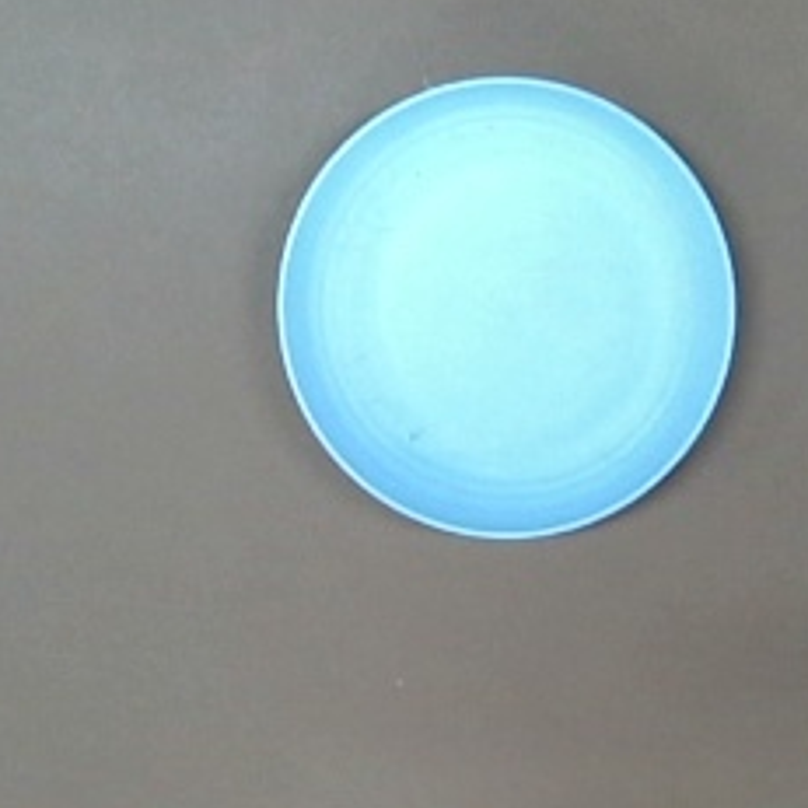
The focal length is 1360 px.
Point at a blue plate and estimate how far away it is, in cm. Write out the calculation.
Pixel: (508, 302)
Opposite edges: (507, 78), (507, 536)
Size in the image = 536 - 78 = 458 px
Real size ≈ 19.9 cm
Distance from the camera = focal length * real size / size in the image = 1360 * 19.9 / 458 = 59.1 cm
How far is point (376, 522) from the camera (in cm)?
63.2
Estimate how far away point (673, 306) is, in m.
0.60
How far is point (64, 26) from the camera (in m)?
0.60
